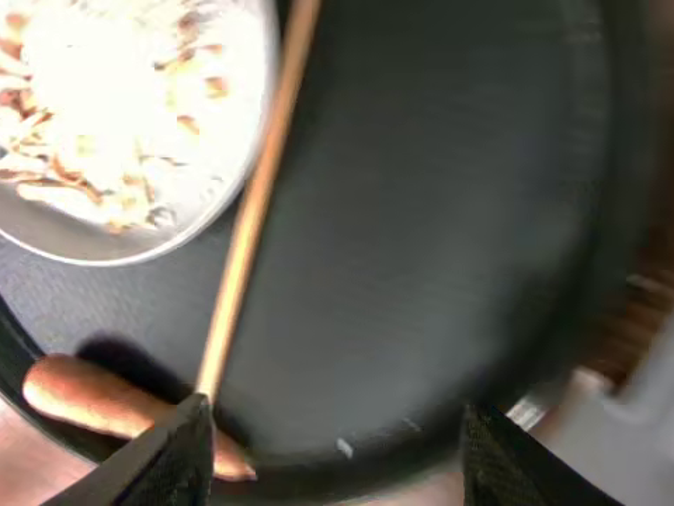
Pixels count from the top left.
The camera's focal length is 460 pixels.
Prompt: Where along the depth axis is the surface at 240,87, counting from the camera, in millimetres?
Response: Depth: 201 millimetres.

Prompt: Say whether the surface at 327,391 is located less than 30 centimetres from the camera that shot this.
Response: Yes

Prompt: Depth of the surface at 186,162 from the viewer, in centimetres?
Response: The camera is 21.5 centimetres from the surface at 186,162.

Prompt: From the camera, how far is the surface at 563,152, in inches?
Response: Depth: 7.5 inches.

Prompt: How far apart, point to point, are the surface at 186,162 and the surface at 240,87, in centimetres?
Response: Around 4.4 centimetres, point to point.

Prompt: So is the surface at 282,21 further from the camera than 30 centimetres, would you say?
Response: No

